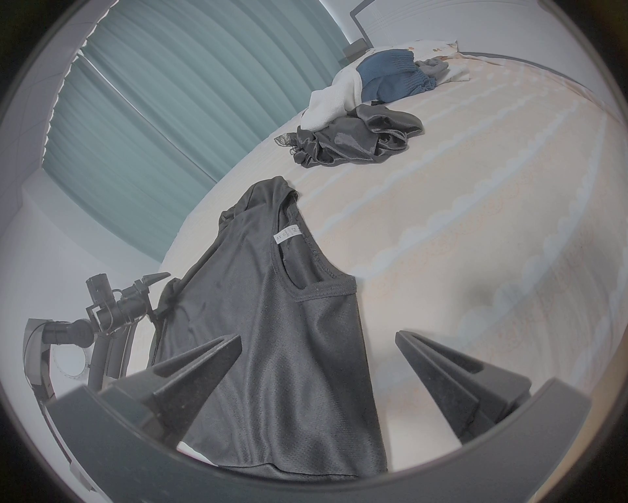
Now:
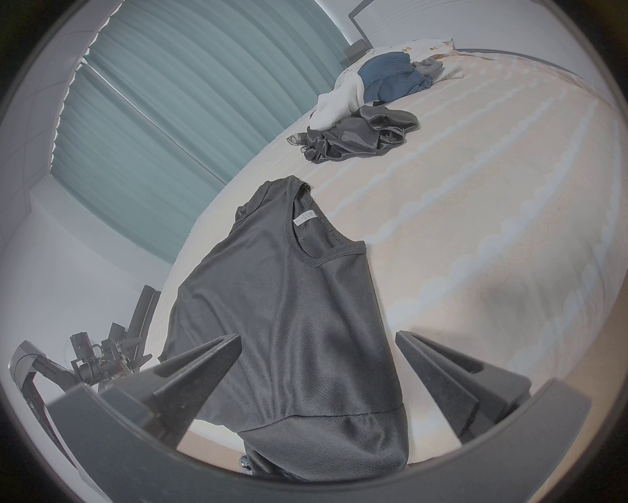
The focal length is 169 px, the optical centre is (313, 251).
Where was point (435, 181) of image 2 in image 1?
[444, 200]
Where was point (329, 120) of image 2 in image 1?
[322, 119]
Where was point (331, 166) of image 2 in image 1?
[322, 172]
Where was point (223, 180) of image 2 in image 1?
[214, 178]
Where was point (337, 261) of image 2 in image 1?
[320, 303]
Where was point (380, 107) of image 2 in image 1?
[380, 107]
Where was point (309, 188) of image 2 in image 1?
[297, 196]
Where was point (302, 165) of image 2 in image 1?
[291, 168]
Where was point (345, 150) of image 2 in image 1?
[338, 155]
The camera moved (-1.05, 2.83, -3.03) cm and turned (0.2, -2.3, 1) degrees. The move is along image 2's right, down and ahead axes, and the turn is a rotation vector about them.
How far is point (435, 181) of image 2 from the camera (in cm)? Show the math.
Same point in image 1: (444, 200)
Lens distortion: too large to triangulate
Depth: about 14.7 cm
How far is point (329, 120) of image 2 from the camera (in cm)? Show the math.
Same point in image 1: (322, 119)
Lens distortion: too large to triangulate
Depth: about 29.8 cm
